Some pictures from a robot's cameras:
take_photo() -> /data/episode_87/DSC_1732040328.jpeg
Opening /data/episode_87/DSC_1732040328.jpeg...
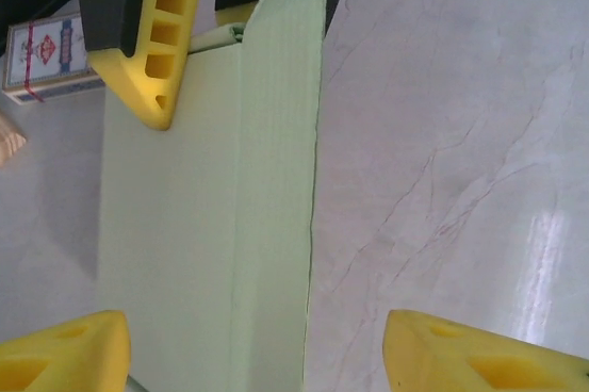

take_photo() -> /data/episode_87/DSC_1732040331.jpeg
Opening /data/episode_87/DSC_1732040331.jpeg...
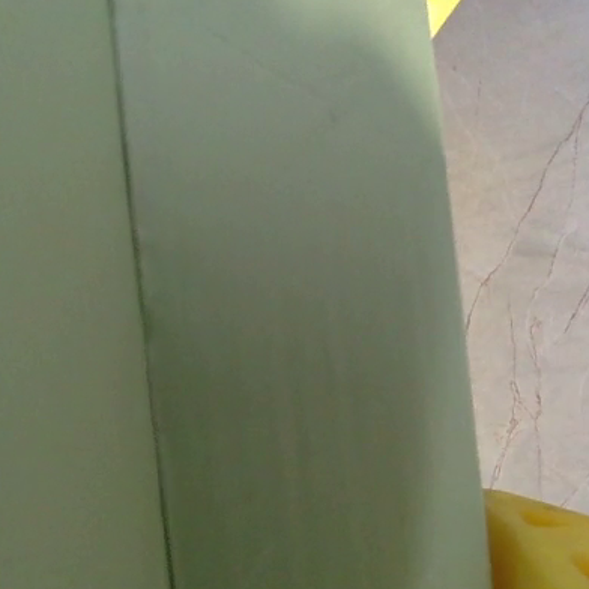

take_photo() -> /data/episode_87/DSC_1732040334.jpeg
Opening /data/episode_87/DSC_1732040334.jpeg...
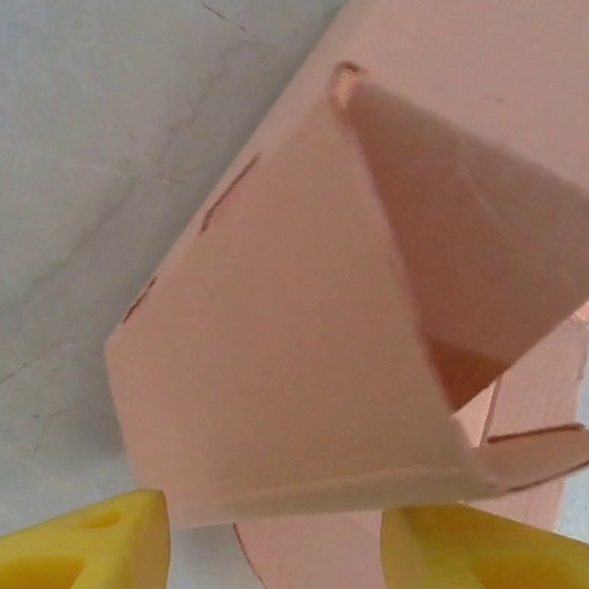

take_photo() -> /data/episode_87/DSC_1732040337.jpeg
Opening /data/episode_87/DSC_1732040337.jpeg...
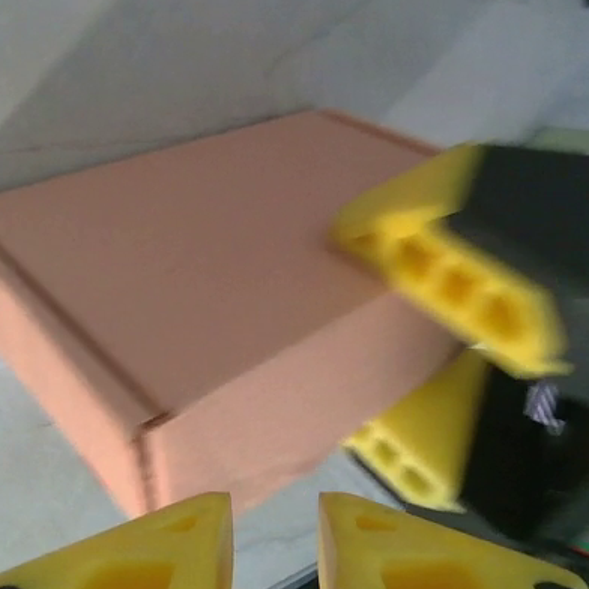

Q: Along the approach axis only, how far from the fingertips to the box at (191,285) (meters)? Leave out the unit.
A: 0.056
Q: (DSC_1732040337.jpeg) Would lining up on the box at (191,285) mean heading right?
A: no
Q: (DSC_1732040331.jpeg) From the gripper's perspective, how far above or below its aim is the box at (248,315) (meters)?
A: up: 0.044
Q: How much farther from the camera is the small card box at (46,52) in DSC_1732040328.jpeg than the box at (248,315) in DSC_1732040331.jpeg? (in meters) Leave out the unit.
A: 0.234
